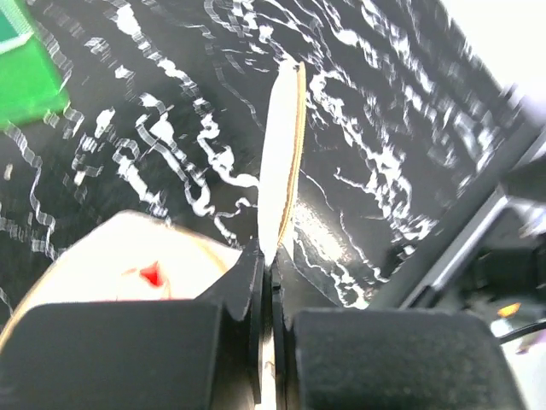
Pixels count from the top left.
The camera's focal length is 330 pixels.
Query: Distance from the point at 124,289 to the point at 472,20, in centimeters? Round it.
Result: Just about 56cm.
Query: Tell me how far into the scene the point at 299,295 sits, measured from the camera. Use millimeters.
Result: The depth is 88mm.
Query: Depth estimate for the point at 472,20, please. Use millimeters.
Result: Its depth is about 470mm.
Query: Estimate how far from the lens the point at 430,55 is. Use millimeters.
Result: The camera is 429mm from the point at 430,55.
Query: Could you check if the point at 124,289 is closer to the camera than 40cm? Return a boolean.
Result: true
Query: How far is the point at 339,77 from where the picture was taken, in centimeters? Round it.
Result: It's 37cm away.
